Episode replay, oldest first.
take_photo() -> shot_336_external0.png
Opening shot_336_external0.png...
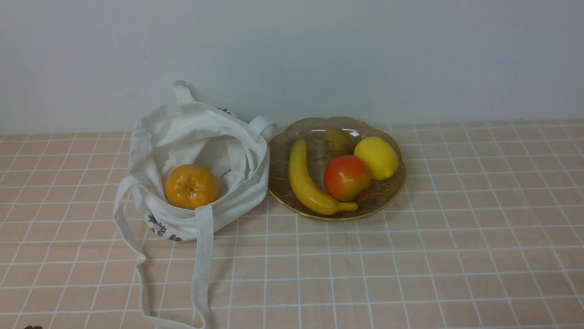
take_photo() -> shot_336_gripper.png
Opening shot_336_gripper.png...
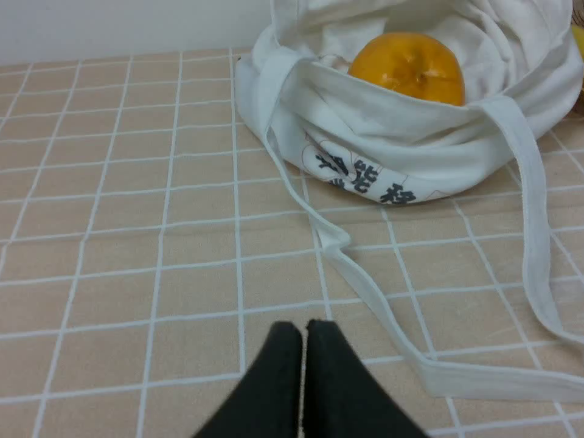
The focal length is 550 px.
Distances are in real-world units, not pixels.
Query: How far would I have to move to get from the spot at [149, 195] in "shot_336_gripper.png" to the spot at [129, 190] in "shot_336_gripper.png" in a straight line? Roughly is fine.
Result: Around 16 mm
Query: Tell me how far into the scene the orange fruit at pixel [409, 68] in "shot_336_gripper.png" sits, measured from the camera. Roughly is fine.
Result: Around 351 mm
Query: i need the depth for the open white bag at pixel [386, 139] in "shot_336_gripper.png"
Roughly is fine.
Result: Around 333 mm
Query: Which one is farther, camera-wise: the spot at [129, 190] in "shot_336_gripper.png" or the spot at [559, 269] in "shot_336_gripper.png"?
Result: The spot at [129, 190] in "shot_336_gripper.png"
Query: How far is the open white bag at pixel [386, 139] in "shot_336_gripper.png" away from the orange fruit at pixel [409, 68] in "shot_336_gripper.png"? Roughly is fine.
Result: Around 54 mm
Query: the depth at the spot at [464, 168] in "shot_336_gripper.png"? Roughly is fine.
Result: Around 334 mm
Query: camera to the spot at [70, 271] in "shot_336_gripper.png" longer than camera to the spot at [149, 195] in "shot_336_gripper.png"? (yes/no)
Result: No
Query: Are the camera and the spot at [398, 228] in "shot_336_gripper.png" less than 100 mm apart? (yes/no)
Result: No
